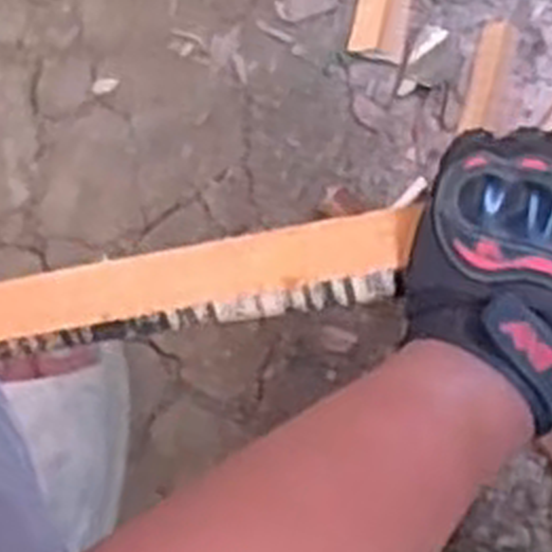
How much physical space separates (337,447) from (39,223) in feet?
1.39

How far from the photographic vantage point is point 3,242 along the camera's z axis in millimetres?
791

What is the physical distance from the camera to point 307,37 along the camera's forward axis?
0.80 meters

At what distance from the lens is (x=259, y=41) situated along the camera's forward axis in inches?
31.38

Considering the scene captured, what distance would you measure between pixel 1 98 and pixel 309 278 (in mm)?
333

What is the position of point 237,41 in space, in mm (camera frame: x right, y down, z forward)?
(-25, -154, 796)

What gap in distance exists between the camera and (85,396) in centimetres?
72.2

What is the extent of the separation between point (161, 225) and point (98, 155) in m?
0.06

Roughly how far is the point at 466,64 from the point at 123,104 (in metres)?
0.23

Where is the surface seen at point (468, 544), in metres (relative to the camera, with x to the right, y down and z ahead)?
(0.118, 0.162, 0.773)

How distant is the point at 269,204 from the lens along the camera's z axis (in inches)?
30.90

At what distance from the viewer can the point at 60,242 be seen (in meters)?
0.79

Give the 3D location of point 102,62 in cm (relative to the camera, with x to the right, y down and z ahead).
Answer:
(-11.4, -14.0, 80.2)

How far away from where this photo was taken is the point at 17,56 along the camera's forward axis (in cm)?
80.2

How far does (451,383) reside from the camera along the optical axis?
0.47 m

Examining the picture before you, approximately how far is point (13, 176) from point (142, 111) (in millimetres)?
92

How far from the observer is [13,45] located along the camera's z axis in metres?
0.80

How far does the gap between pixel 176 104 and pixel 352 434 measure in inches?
16.56
